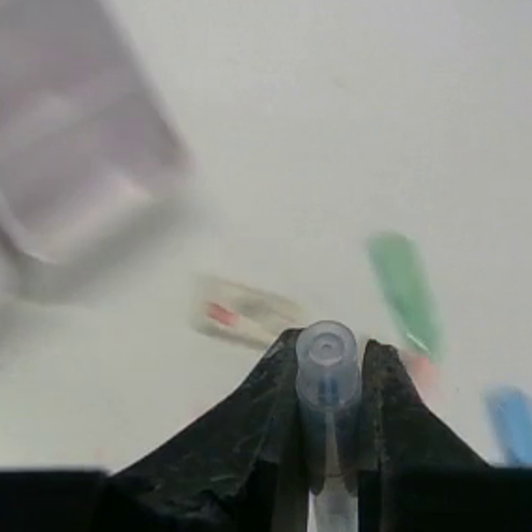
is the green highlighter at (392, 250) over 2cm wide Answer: Yes.
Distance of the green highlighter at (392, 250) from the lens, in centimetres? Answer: Around 49.8cm.
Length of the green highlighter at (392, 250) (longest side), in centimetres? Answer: Around 9.1cm.
